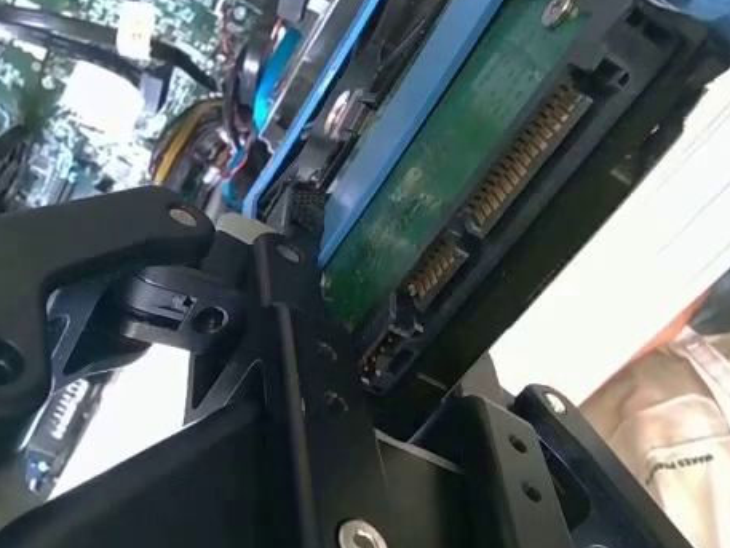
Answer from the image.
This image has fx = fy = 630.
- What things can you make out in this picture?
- There are black gripper parts, a drive with a green circuit board and gold-coloured contacts, blue strips, coloured cables, a blurry circuit board and some beige fabric with lettering.
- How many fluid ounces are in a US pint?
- 16 fluid ounces
- Which is nearer in depth, the point at 117,165 or the point at 587,202? Reply in plain English.
- Looks like the point at 587,202.
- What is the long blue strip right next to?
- A green circuit board
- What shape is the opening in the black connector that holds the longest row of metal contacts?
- It is a long, narrow slot.
